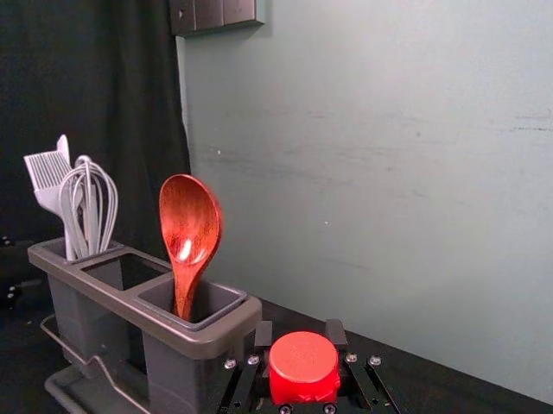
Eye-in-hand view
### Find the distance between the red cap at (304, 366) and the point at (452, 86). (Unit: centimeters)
62.2 cm.

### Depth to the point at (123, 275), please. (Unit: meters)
0.304 m.

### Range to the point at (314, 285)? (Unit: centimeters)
87.1 cm.

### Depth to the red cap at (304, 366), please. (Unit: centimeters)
12.0 cm.

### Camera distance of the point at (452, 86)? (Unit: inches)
23.4 in.

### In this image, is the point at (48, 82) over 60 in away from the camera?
No.

